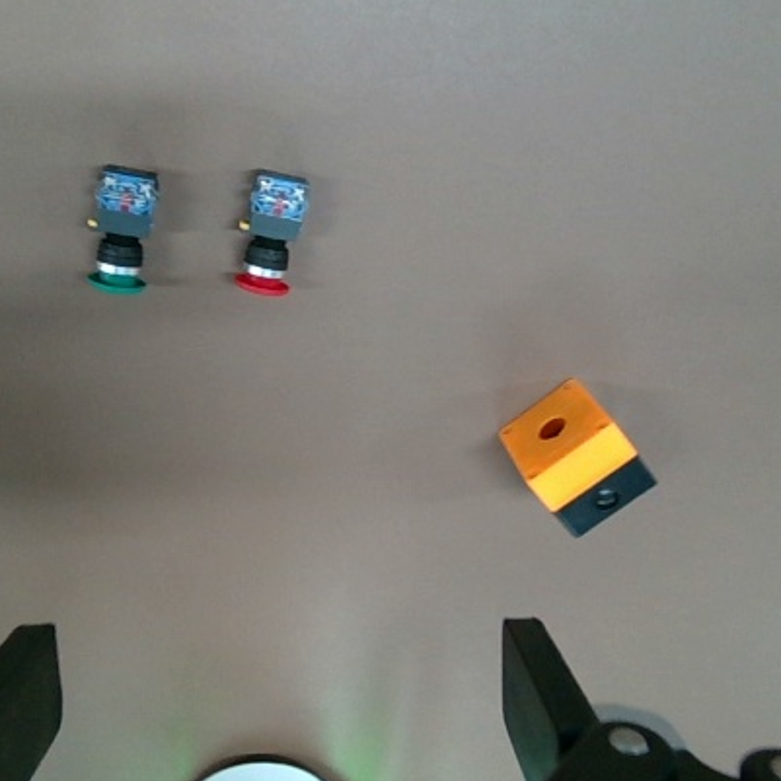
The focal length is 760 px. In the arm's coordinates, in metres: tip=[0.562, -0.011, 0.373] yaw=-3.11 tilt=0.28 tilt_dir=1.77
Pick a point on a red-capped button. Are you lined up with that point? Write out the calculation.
Red-capped button: at (271, 230)
Spot straight below the gripper: (281, 242)
Offset right in the picture ~ -0.006 m
Offset up in the picture ~ 0.009 m
Picture right, in the arm's axes = (cos(yaw), sin(yaw)) = (cos(-3.11), sin(-3.11)) = (-1.000, -0.032)
Picture up, in the arm's axes = (-sin(yaw), cos(yaw)) = (0.032, -1.000)
Move = offset right * picture right + offset up * picture up = -0.006 * (-1.000, -0.032) + 0.009 * (0.032, -1.000) = (0.006, -0.009) m
New position = tip + move = (0.562, -0.011) + (0.006, -0.009) = (0.568, -0.020) m
Length of the move = sqrt(0.006**2 + (-0.009)**2) = 0.011 m
Lined up (within 0.02 m)? 0.011 < 0.02, so yes
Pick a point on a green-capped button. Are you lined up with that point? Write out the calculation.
Green-capped button: at (121, 224)
Spot straight below the gripper: (281, 242)
Offset right in the picture ~ -0.101 m
Offset up in the picture ~ 0.017 m
Picture right, in the arm's axes = (cos(yaw), sin(yaw)) = (cos(-3.11), sin(-3.11)) = (-1.000, -0.032)
Picture up, in the arm's axes = (-sin(yaw), cos(yaw)) = (0.032, -1.000)
Move = offset right * picture right + offset up * picture up = -0.101 * (-1.000, -0.032) + 0.017 * (0.032, -1.000) = (0.102, -0.014) m
New position = tip + move = (0.562, -0.011) + (0.102, -0.014) = (0.664, -0.025) m
Length of the move = sqrt(0.102**2 + (-0.014)**2) = 0.103 m
Lined up (within 0.02 m)? 0.103 >= 0.02, so no
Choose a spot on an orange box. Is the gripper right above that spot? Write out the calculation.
Orange box: at (573, 454)
Spot straight below the gripper: (281, 242)
Offset right in the picture ~ 0.194 m
Offset up in the picture ~ -0.140 m
Picture right, in the arm's axes = (cos(yaw), sin(yaw)) = (cos(-3.11), sin(-3.11)) = (-1.000, -0.032)
Picture up, in the arm's axes = (-sin(yaw), cos(yaw)) = (0.032, -1.000)
Move = offset right * picture right + offset up * picture up = 0.194 * (-1.000, -0.032) + (-0.140) * (0.032, -1.000) = (-0.198, 0.134) m
New position = tip + move = (0.562, -0.011) + (-0.198, 0.134) = (0.364, 0.123) m
Length of the move = sqrt((-0.198)**2 + 0.134**2) = 0.239 m
Lined up (within 0.02 m)? 0.239 >= 0.02, so no
